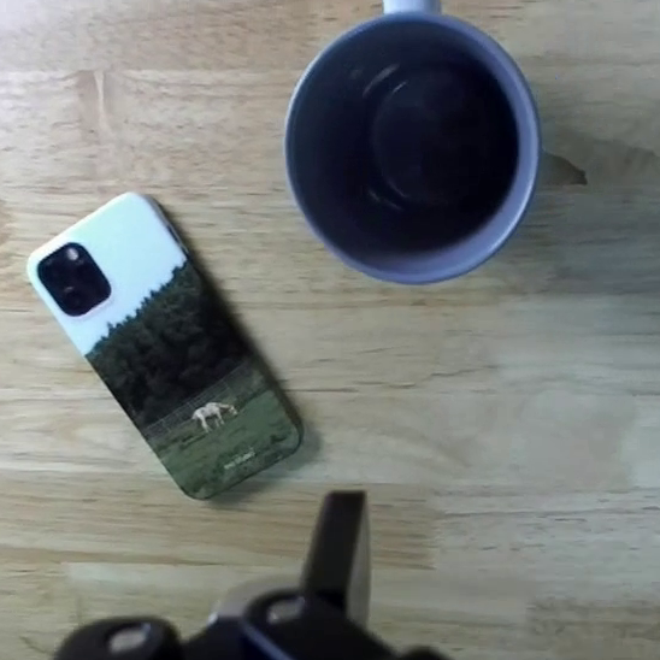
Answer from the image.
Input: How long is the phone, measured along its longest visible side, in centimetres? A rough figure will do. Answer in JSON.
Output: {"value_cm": 15}
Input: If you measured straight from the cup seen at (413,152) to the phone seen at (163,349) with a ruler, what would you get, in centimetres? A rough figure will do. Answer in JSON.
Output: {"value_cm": 16}
